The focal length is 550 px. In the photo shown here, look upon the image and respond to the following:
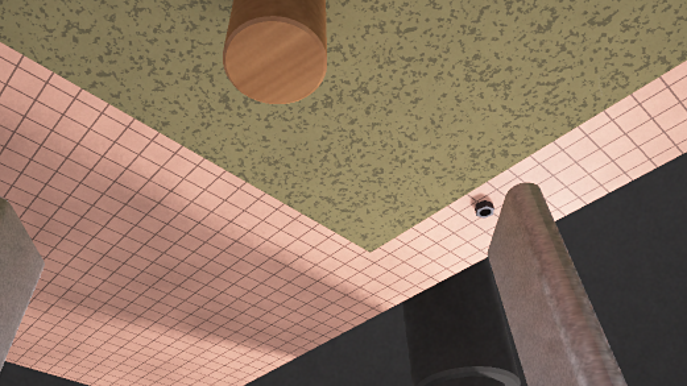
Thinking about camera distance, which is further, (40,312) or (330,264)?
(40,312)

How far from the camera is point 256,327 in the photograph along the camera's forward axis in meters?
0.424

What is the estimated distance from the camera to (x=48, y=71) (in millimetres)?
245

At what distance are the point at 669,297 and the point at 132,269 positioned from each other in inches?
77.44

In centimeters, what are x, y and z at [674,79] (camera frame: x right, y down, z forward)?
(15.4, -5.3, 26.2)

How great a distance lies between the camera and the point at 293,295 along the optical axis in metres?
0.392

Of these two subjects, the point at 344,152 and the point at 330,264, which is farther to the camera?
the point at 330,264

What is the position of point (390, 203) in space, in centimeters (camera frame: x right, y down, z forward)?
(2.7, 0.6, 32.1)

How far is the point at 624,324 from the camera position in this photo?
2.011 meters

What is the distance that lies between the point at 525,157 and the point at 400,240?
93mm

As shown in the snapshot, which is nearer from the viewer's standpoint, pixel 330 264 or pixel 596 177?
pixel 596 177

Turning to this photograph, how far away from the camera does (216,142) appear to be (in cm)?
28.0

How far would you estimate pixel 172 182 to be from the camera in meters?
0.302

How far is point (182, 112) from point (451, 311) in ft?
1.013

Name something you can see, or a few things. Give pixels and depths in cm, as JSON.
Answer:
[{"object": "cylinder", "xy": [277, 25], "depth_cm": 16.9}, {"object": "nut", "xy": [483, 211], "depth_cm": 32.7}]

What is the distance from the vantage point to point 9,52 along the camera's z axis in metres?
0.236

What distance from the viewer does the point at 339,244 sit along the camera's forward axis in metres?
0.349

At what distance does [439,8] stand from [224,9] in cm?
9.0
